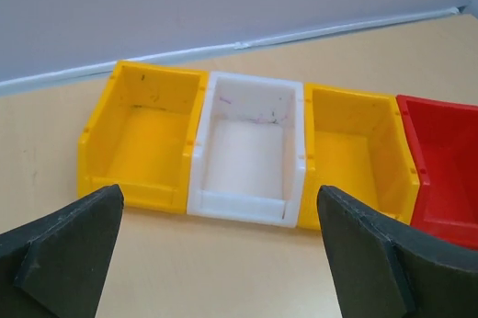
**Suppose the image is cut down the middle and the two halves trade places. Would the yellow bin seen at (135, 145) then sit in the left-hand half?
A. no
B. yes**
A

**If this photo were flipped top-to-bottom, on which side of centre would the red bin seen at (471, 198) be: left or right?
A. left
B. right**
B

